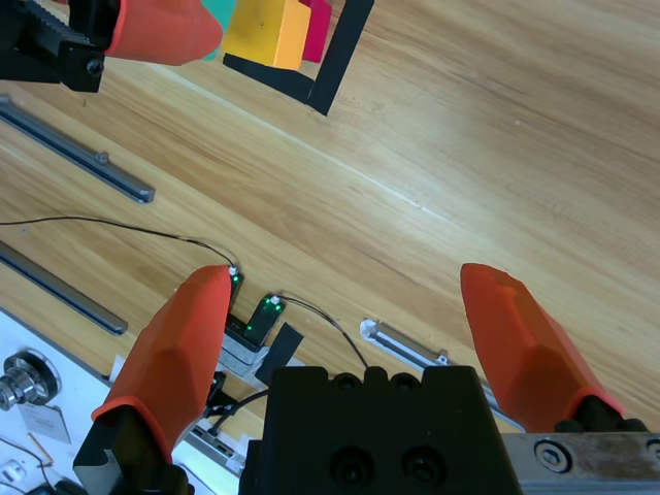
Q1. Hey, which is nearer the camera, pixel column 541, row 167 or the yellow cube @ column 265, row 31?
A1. The yellow cube @ column 265, row 31.

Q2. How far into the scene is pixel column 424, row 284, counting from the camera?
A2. 0.349 m.

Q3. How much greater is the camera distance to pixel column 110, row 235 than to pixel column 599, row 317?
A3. 0.144 m.

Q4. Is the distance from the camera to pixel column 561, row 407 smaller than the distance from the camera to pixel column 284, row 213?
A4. Yes.

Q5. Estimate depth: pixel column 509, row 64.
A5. 0.272 m.

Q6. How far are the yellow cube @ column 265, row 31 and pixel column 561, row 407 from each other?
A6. 0.243 m.

